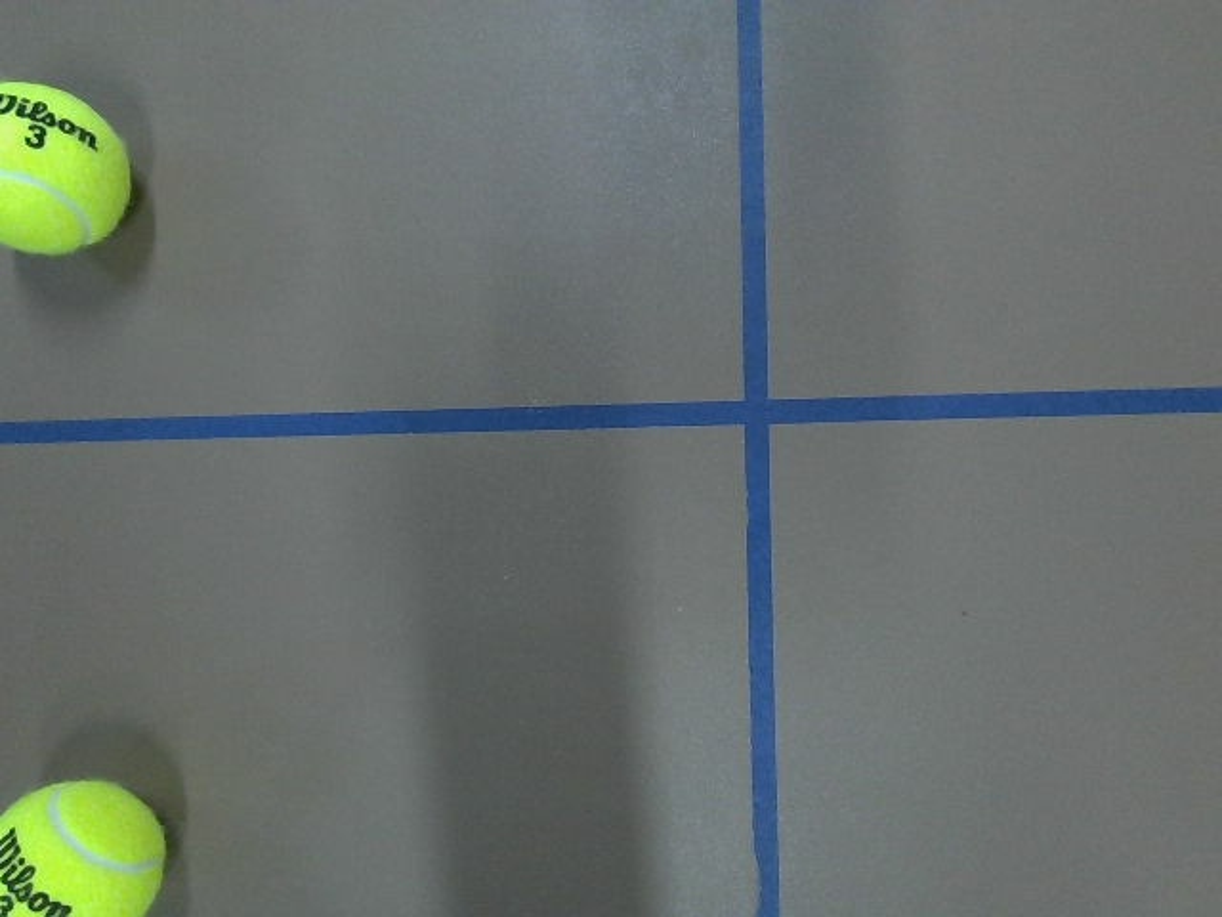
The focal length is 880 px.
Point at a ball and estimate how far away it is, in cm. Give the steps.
Pixel: (65, 170)
Edges: (65, 92), (65, 253)
Size in the image = 253 − 92 = 161 px
Real size ≈ 6.4 cm
Depth = focal length × real size ÷ size in the image = 880 × 6.4 ÷ 161 = 35.0 cm
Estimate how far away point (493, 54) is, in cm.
38.3
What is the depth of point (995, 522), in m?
0.357
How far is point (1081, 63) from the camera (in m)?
0.358
